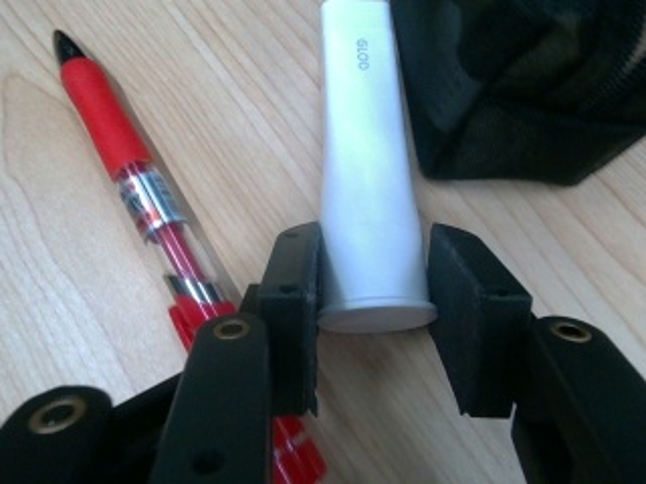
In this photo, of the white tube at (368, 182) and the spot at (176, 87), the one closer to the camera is the white tube at (368, 182).
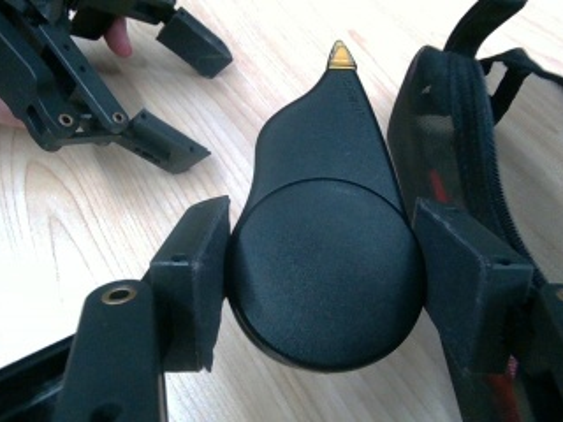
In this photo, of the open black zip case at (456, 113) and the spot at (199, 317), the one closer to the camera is the spot at (199, 317).
